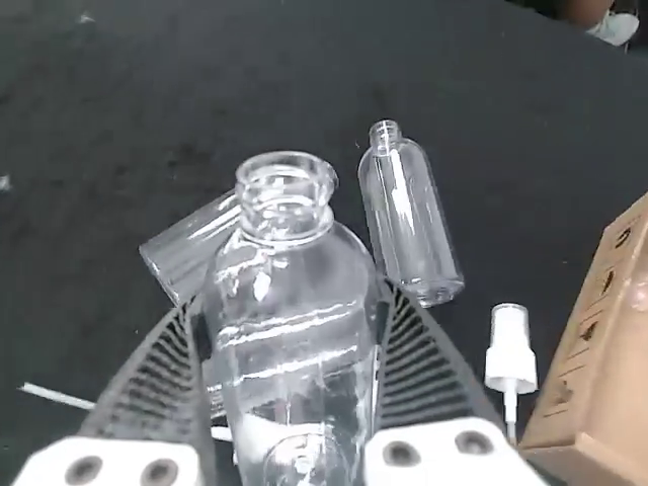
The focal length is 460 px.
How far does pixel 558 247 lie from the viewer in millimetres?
271

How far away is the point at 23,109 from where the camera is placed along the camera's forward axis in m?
0.311

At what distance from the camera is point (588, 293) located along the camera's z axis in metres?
0.257

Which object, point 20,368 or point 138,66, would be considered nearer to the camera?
point 20,368

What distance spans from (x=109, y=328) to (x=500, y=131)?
0.270m

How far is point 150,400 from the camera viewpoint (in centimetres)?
9.2

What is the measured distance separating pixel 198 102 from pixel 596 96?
0.916ft

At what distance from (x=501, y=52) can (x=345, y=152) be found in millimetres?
154

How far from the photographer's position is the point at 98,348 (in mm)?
237

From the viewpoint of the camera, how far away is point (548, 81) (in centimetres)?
33.4

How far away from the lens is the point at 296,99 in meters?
0.321

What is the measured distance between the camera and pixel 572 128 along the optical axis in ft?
1.025

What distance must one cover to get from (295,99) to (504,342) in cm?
20.5

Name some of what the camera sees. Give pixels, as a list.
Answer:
- held bottle (289, 304)

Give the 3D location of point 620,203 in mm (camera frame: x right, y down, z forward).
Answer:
(187, -22, 286)

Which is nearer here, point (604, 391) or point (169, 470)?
point (169, 470)

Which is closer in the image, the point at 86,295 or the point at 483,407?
the point at 483,407

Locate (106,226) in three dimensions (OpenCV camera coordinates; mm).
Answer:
(-123, -7, 269)
